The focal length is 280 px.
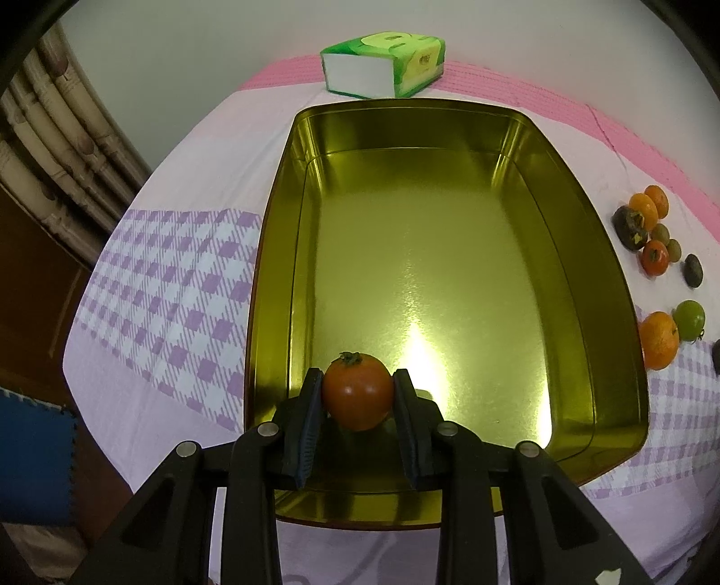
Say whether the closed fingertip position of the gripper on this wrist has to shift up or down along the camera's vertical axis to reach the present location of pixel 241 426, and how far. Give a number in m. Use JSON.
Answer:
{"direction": "down", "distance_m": 0.030}

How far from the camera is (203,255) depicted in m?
0.175

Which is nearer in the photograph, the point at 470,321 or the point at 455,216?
the point at 470,321

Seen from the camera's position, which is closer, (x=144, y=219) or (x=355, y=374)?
(x=355, y=374)

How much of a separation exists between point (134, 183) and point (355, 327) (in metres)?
1.059

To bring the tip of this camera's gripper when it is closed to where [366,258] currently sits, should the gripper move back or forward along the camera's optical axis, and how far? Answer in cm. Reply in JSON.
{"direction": "forward", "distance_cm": 3.0}

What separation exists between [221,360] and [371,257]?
107 millimetres

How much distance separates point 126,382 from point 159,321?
0.057m

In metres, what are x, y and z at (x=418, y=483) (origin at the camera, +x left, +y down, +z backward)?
(-0.017, 0.049, -0.065)

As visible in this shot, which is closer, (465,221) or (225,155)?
(465,221)

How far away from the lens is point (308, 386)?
10.4 cm

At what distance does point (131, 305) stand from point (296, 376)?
0.525 ft

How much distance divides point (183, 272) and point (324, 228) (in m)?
0.109

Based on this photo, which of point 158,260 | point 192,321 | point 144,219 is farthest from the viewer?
point 144,219

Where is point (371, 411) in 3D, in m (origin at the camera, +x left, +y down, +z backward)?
(-0.005, 0.041, -0.104)

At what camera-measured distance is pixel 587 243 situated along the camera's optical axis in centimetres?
11.7

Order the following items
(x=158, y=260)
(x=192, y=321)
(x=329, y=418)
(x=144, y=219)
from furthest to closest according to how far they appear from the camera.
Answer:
(x=144, y=219) → (x=158, y=260) → (x=192, y=321) → (x=329, y=418)

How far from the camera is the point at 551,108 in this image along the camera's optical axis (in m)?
0.234

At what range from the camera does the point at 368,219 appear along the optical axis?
172 millimetres

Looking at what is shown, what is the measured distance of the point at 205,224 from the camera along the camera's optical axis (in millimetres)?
188

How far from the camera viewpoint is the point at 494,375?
129mm

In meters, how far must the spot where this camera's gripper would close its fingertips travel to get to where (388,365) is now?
0.017

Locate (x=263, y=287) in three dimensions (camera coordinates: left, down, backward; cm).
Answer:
(4.0, -0.8, -11.2)

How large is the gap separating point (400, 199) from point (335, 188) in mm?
47

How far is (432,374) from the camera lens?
133 mm

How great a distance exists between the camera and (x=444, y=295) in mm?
148

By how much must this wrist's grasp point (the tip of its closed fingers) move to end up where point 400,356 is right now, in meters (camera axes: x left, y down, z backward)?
(-0.021, -0.010, -0.008)
